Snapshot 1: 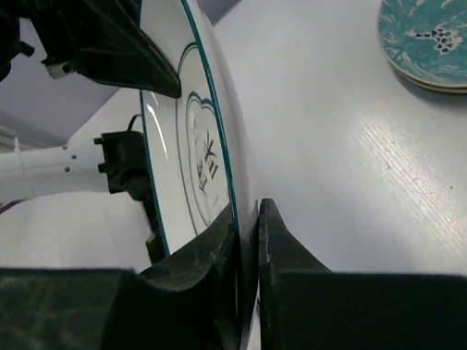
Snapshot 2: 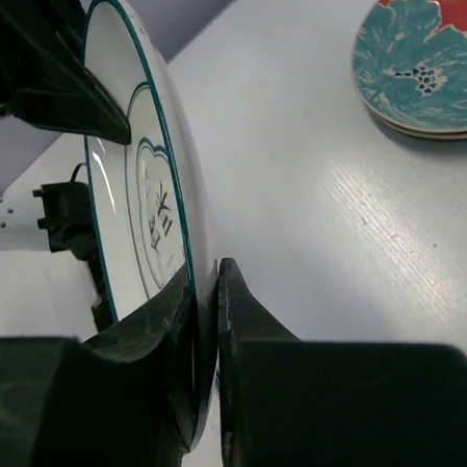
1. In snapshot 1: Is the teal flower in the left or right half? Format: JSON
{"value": "right"}
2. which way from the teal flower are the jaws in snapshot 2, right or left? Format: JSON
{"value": "left"}
